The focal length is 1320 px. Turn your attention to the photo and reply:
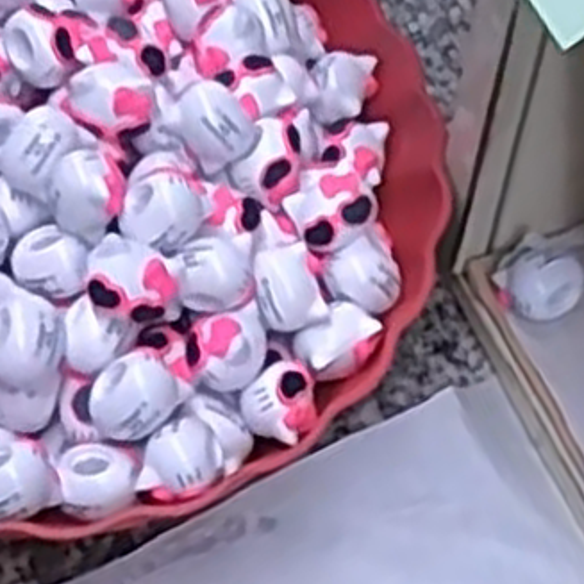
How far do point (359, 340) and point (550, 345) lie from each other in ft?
0.22

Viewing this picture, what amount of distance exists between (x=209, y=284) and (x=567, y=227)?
0.13 m

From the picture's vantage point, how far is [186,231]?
38.6 centimetres

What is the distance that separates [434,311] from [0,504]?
168 millimetres

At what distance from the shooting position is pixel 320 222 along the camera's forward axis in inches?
16.05

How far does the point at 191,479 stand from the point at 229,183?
0.330 feet

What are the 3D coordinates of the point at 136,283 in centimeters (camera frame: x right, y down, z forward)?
(-4.3, -0.3, 37.1)

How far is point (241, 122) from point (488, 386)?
12.1 cm

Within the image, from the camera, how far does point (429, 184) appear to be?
0.43 m

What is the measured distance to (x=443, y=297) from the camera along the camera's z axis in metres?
0.46

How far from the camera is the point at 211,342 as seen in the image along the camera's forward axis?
38.3 centimetres

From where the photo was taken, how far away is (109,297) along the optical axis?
37.2 centimetres

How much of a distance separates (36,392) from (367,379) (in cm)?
9.6

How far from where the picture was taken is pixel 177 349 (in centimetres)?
39.1

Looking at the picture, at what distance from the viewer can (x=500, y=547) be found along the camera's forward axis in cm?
40.2

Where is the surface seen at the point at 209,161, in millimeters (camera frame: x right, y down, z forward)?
(-25, -41, 412)

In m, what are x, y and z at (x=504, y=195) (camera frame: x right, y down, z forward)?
(0.067, -0.030, 0.416)

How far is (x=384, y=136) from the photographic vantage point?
0.46m
